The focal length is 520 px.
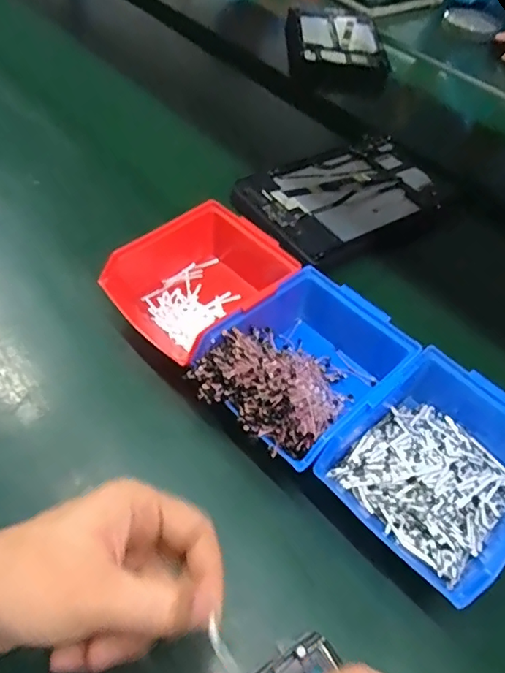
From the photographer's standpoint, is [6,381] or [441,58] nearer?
[6,381]

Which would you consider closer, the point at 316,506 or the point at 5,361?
the point at 316,506

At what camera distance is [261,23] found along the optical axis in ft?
5.538

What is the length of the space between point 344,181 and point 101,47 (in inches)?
47.24

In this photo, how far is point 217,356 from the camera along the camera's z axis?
389mm

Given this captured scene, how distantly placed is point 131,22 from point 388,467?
148.1 cm

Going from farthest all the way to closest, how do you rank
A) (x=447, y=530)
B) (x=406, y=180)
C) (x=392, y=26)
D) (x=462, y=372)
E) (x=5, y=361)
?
(x=392, y=26) > (x=406, y=180) > (x=5, y=361) > (x=462, y=372) > (x=447, y=530)

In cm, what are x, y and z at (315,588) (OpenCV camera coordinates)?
(4.3, 17.3, 36.4)

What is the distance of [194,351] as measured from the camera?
1.307 feet

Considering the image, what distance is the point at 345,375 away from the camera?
1.477 ft

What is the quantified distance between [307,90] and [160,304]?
22.59 inches

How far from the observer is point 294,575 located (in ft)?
1.218

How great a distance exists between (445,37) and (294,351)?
899mm

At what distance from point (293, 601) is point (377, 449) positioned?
12.0 centimetres

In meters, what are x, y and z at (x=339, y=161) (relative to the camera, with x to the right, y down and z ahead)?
(0.108, -0.216, 0.640)

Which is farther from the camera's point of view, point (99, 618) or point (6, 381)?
point (6, 381)

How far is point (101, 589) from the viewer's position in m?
0.222

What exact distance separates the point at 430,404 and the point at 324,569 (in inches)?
6.24

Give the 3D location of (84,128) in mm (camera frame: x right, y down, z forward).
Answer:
(-250, -309, 769)

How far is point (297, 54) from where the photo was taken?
876 mm

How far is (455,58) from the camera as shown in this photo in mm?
1034

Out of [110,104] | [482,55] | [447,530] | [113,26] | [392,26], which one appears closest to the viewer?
[447,530]

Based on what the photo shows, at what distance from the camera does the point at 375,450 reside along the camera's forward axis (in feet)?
1.282
